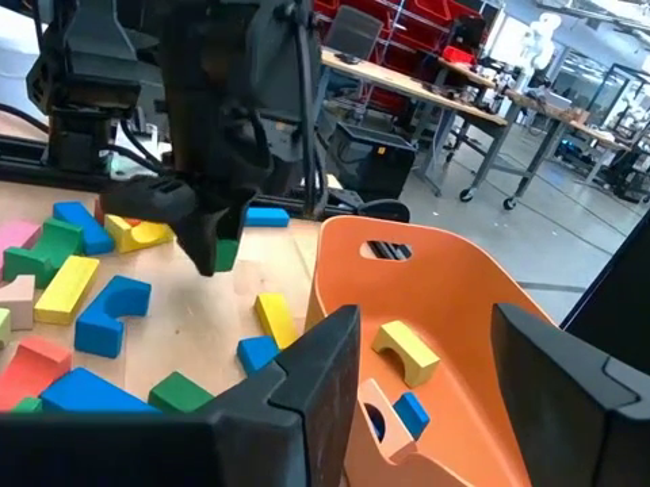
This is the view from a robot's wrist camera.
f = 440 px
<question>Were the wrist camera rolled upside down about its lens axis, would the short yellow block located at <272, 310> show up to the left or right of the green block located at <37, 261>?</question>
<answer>left</answer>
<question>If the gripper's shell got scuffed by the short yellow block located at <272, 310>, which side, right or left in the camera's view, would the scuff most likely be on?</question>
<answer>left</answer>
